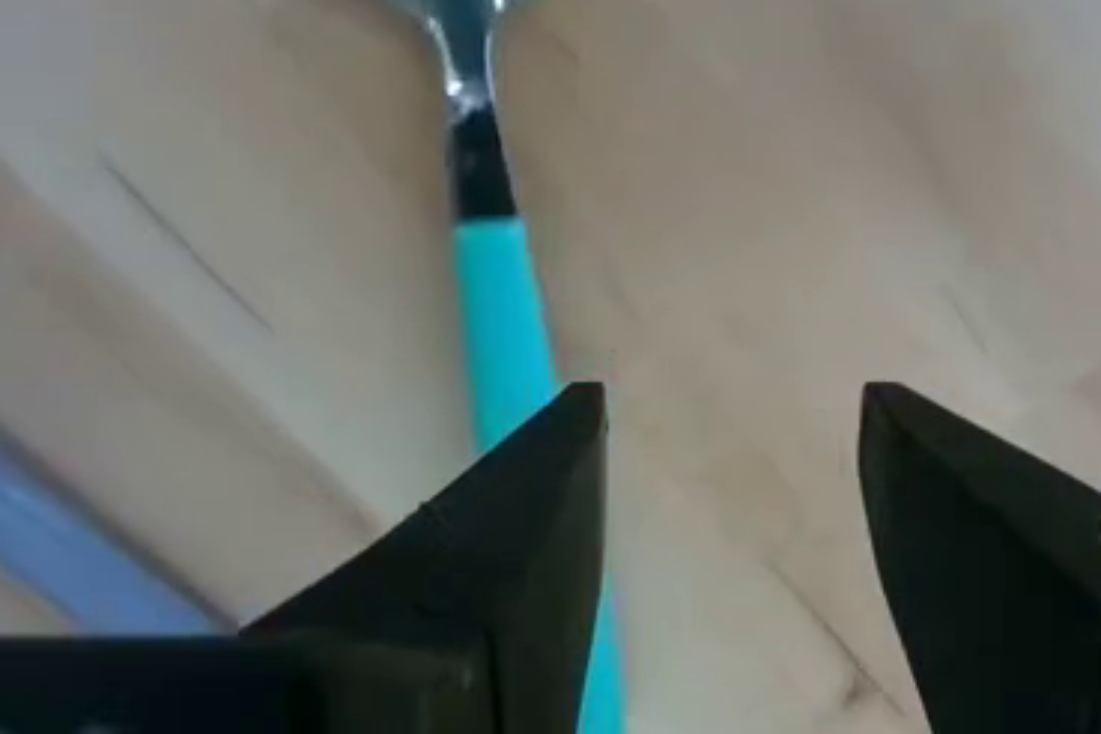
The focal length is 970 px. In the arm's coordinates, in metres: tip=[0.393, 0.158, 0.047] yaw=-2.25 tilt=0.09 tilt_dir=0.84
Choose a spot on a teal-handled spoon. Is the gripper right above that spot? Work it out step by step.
Teal-handled spoon: pixel (466, 96)
Going straight down, the gripper lands at: (754, 288)
Gap right in the picture ≈ -0.042 m
Gap up in the picture ≈ 0.031 m
Picture right, in the arm's axes = (cos(yaw), sin(yaw)) = (cos(-2.25), sin(-2.25)) = (-0.628, -0.778)
Picture up, in the arm's axes = (-sin(yaw), cos(yaw)) = (0.778, -0.628)
Move = gap right * picture right + gap up * picture up = -0.042 * (-0.628, -0.778) + 0.031 * (0.778, -0.628) = (0.050, 0.013) m
Goal = tip + move = (0.393, 0.158) + (0.050, 0.013) = (0.443, 0.171) m
Length of the move = sqrt(0.050^2 + 0.013^2) = 0.052 m
Lined up (within 0.02 m)? 0.052 >= 0.02, so no
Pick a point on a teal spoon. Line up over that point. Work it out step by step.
Teal spoon: pixel (484, 186)
Going straight down, the gripper lands at: (754, 288)
Gap right in the picture ≈ -0.039 m
Gap up in the picture ≈ 0.018 m
Picture right, in the arm's axes = (cos(yaw), sin(yaw)) = (cos(-2.25), sin(-2.25)) = (-0.628, -0.778)
Picture up, in the arm's axes = (-sin(yaw), cos(yaw)) = (0.778, -0.628)
Move = gap right * picture right + gap up * picture up = -0.039 * (-0.628, -0.778) + 0.018 * (0.778, -0.628) = (0.038, 0.019) m
Goal = tip + move = (0.393, 0.158) + (0.038, 0.019) = (0.431, 0.177) m
Length of the move = sqrt(0.038^2 + 0.019^2) = 0.042 m
Lined up before moving (within 0.02 m)? 0.042 >= 0.02, so no
